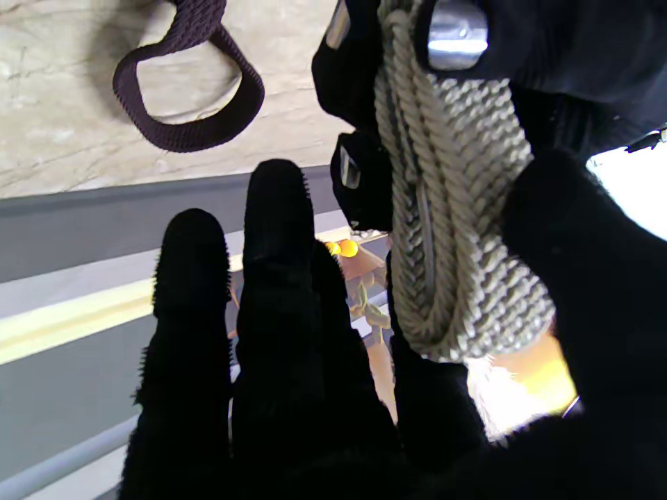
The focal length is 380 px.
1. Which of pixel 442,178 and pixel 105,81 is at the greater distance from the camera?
Pixel 105,81.
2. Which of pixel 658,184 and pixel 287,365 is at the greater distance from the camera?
Pixel 658,184.
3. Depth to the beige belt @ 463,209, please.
9.3 centimetres.
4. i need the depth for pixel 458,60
8.5 centimetres.
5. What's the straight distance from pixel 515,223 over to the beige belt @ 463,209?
1.9 centimetres.
